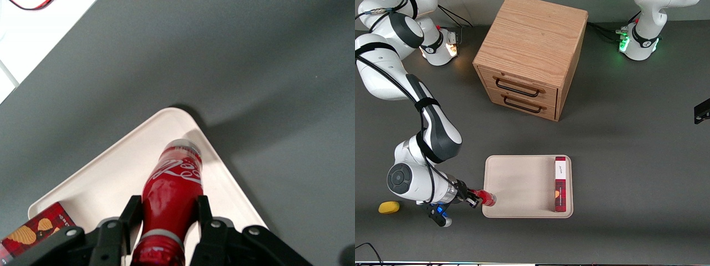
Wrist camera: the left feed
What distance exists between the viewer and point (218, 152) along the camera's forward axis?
27.5cm

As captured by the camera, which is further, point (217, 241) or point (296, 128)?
point (296, 128)

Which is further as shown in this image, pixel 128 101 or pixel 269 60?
pixel 128 101

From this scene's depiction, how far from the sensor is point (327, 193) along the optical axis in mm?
257

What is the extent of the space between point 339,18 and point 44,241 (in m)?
0.30

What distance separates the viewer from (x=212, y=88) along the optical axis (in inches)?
10.29

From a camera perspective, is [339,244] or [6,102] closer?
[339,244]

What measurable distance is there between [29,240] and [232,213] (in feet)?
0.96

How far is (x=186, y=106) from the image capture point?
0.895ft

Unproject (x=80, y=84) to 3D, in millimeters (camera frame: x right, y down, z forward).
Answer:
(-140, -70, 301)

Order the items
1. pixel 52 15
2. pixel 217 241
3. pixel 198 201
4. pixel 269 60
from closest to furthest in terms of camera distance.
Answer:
1. pixel 217 241
2. pixel 198 201
3. pixel 269 60
4. pixel 52 15

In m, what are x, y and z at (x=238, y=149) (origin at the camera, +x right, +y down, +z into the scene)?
(0.073, 0.021, 0.269)

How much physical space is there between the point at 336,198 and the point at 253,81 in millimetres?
174

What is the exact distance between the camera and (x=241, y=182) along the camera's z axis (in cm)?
27.8

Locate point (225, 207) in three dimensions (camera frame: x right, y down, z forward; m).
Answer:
(0.061, 0.099, 0.287)

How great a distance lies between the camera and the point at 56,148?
0.34m

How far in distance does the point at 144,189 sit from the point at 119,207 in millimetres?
207

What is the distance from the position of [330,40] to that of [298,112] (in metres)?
0.08

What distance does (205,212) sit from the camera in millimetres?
123

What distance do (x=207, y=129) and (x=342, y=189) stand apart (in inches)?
6.92

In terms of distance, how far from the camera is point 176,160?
0.568 ft

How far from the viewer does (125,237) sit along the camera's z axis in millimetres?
110

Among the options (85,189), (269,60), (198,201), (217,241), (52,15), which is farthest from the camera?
(85,189)
